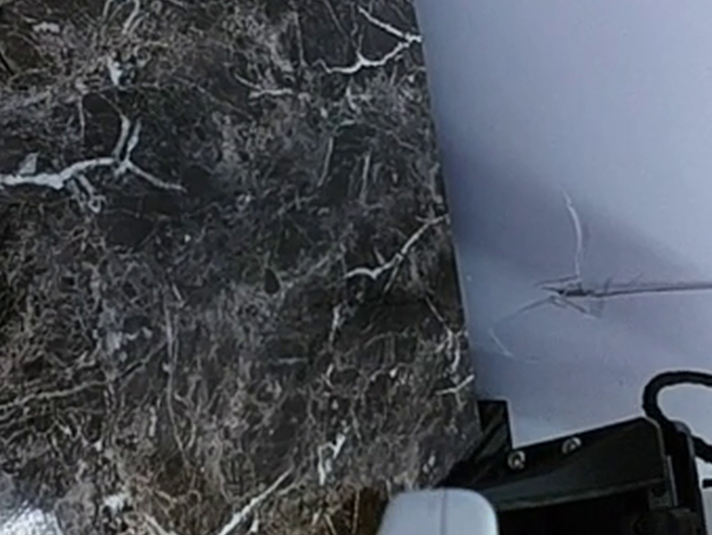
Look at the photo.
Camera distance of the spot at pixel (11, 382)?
29.2 centimeters from the camera.
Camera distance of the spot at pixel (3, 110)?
29.3 centimeters from the camera.
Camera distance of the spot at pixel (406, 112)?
63.4 centimeters from the camera.
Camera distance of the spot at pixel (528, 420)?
79.9 centimeters from the camera.
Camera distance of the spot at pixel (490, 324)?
79.2 centimeters from the camera.
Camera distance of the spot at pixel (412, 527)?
8.4 centimeters from the camera.
